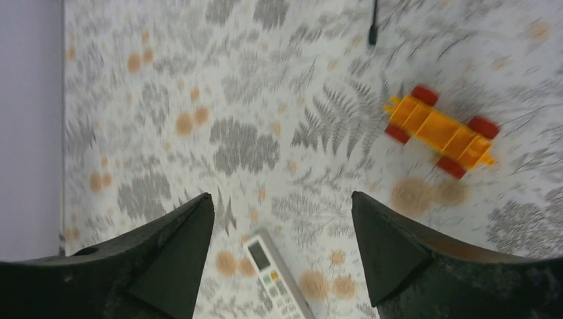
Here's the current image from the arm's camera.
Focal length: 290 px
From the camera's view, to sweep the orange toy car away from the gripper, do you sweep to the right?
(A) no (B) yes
(B) yes
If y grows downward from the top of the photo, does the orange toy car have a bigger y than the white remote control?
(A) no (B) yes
(A) no
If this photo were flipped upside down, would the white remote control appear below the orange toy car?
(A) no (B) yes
(A) no
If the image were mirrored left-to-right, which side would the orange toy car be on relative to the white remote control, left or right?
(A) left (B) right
(A) left
